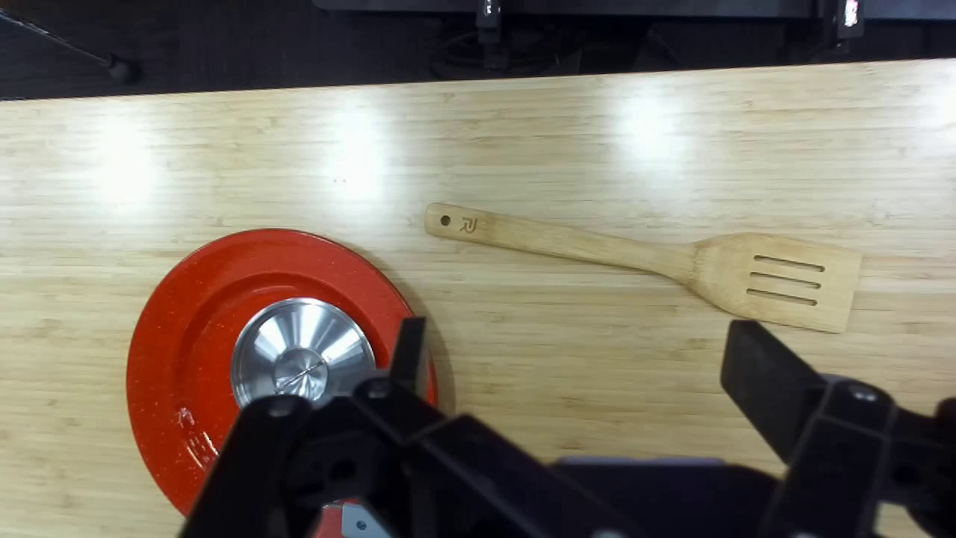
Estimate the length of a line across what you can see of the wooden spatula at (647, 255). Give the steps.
Real span ~ 30.8 cm
Edges: (424, 217), (854, 292)
Span in the image = sqrt((854 - 424)**2 + (292 - 217)**2) = 436 px
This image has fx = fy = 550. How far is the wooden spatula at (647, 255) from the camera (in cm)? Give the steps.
Depth = focal length * real span / span in the image = 550 * 30.8 / 436 = 38.9 cm
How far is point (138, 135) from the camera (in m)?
0.461
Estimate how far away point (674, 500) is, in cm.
8.7
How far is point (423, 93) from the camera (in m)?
0.423
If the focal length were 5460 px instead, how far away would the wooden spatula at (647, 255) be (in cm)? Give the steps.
Depth = focal length * real span / span in the image = 5460 * 30.8 / 436 = 385.7 cm
